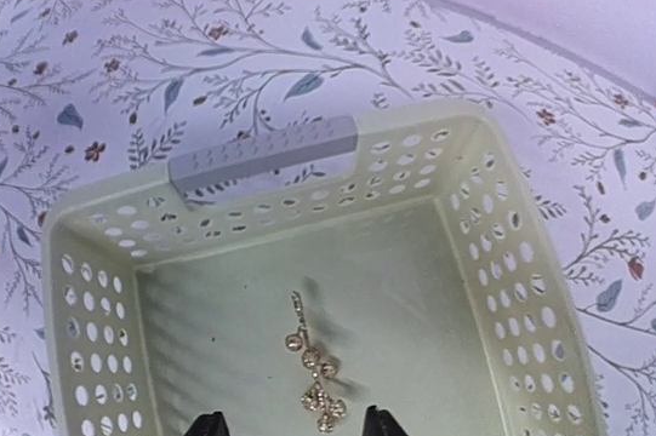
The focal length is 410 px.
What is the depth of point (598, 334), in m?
0.201
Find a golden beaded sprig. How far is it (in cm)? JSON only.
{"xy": [331, 409], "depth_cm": 20.1}
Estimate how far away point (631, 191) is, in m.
0.231
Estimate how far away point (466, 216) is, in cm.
20.6
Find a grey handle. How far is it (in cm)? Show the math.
Location: (294, 145)
Edges: (169, 176), (357, 131)
Span in pixels = √((357 − 169)² + (176 − 131)²) = 193 px
Physical span ≈ 7.9 cm
Distance from the camera = focal length × physical span ÷ span in pixels = 410 × 7.9 ÷ 193 = 16.8 cm
